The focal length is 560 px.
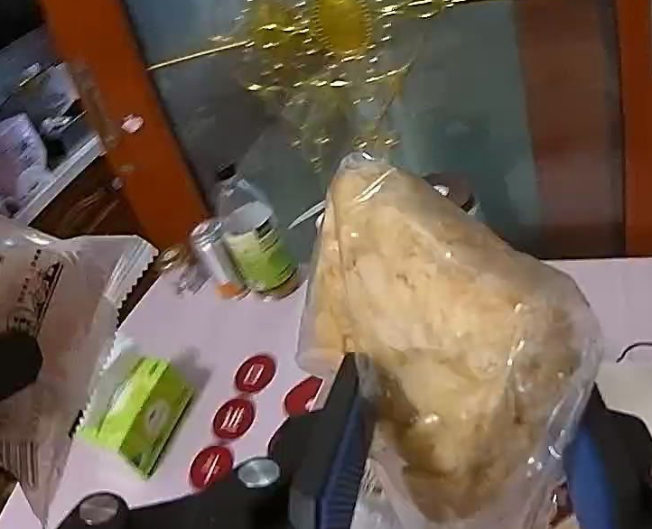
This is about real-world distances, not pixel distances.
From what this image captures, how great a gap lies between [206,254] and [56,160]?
1103 mm

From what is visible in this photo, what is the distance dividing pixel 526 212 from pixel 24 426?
635 millimetres

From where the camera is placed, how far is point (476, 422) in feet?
0.307

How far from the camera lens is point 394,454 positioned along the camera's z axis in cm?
11.2

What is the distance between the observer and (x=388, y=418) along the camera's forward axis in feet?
0.369

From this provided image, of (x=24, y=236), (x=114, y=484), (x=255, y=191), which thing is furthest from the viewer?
(x=255, y=191)

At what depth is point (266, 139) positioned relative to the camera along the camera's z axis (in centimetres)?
74.4

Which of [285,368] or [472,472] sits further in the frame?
[285,368]

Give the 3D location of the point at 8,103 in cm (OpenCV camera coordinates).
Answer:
(-110.0, -49.3, 158.2)

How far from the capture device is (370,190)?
0.133m

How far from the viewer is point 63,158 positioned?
157.2 cm

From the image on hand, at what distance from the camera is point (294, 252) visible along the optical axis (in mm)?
818

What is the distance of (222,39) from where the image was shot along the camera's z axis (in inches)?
25.92

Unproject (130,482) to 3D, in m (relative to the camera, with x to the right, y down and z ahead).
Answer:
(-0.243, 0.255, 0.593)

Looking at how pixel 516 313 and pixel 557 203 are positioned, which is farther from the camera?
pixel 557 203

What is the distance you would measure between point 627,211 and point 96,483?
73.4 cm

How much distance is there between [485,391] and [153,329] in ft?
2.550

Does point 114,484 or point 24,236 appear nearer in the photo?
point 24,236

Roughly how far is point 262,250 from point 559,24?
44.8cm

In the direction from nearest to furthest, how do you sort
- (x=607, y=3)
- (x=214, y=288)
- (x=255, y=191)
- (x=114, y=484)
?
(x=607, y=3)
(x=114, y=484)
(x=255, y=191)
(x=214, y=288)

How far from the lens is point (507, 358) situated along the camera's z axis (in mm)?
89

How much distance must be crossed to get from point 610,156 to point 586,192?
63mm

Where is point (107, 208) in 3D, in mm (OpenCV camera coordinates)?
(-713, -162, 1683)
